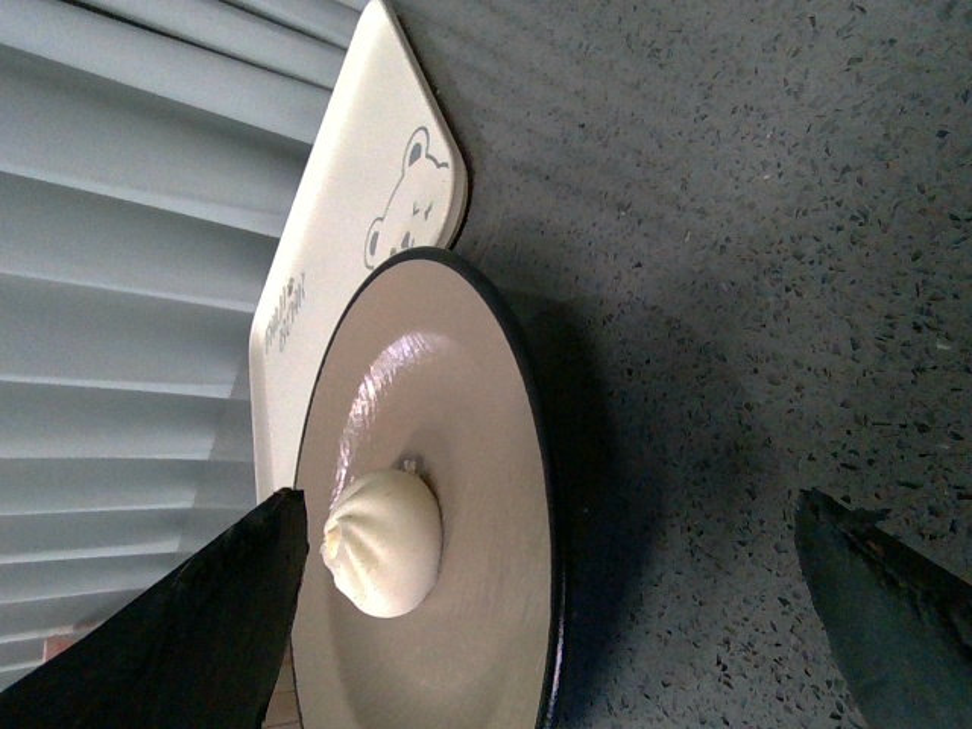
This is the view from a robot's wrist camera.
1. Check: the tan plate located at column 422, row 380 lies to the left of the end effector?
Yes
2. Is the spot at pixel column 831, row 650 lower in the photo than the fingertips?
Yes.
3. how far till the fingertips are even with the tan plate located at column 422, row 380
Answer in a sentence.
Measured along the approach axis, the fingertips are short of the tan plate located at column 422, row 380 by 145 mm.
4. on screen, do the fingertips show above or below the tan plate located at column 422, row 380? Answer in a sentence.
The fingertips appear below the tan plate located at column 422, row 380 in the frame.
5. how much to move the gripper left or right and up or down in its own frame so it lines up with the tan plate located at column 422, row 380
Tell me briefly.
Move 36 mm left and 62 mm down.
